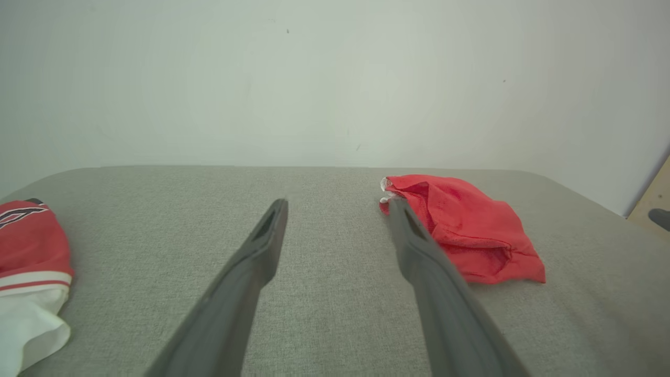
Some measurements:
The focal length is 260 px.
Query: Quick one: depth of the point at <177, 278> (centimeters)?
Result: approximately 23.1cm
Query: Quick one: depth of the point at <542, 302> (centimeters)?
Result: approximately 25.8cm
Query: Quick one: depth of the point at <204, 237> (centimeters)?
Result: approximately 27.9cm
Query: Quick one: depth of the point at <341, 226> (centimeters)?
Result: approximately 32.1cm
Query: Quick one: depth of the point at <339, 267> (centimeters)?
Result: approximately 26.3cm
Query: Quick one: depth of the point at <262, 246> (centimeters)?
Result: approximately 8.0cm
